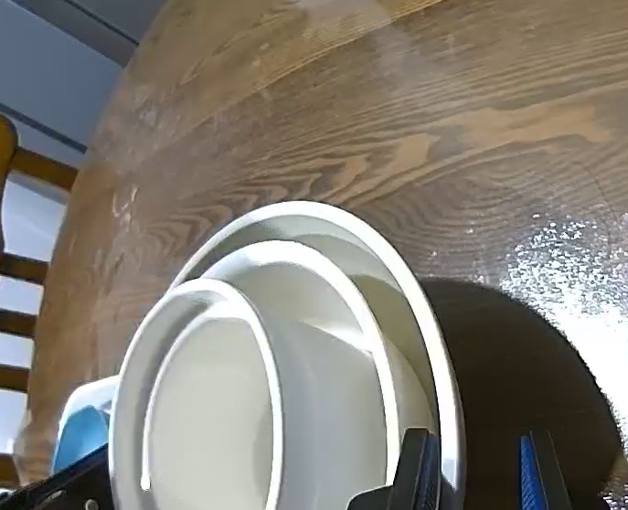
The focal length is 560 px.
How far from the spot at (312, 286) is the spot at (242, 363)? Give it in centimeters. Round it.
Answer:
approx. 4 centimetres
How far back from the lens is the spot at (533, 462)? Give it in centimeters. Round it.
Answer:
approx. 10 centimetres
How far from the camera would you say the spot at (212, 334) is? Give it in centimeters. Round it.
Answer:
approx. 16 centimetres
Which is nearest the camera out of the spot at (242, 363) and the spot at (312, 286)?
Answer:
the spot at (312, 286)
Next, the distance between the spot at (290, 273) and the spot at (179, 426). Give it in centimeters. Round it.
Answer:
approx. 6 centimetres
How far does the spot at (290, 273) lie from the point of view of this shot? Give it in centimeters. Round it.
Answer:
approx. 14 centimetres
Which sits further from the lens, the spot at (179, 426) or the spot at (580, 348)?
Answer:
the spot at (179, 426)
Please determine how far apart the spot at (533, 462) and the spot at (580, 348) are. Give it in centimeters. Round it.
Answer:
approx. 5 centimetres
